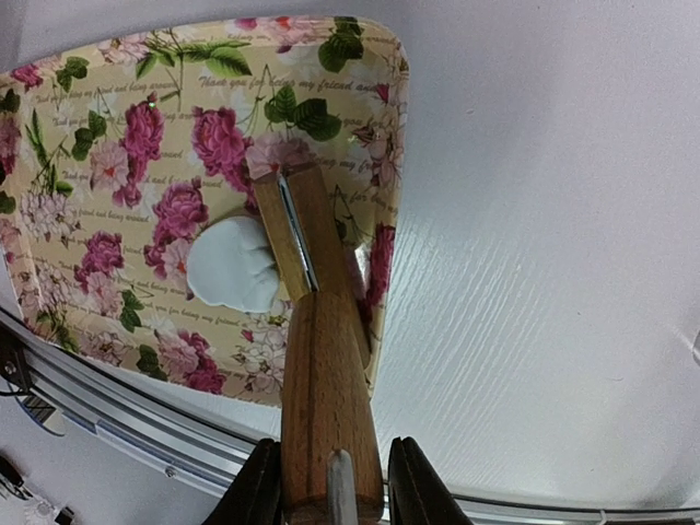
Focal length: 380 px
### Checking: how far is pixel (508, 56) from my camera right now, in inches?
Around 5.6 inches.

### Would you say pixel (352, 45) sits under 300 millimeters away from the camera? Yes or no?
Yes.

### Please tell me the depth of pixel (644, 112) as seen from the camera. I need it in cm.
Around 13.8 centimeters.

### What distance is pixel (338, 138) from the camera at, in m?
It's 0.168 meters away.

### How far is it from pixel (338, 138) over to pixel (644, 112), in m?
Close to 0.160 meters.

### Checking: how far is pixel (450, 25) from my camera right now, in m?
Roughly 0.142 meters from the viewpoint.

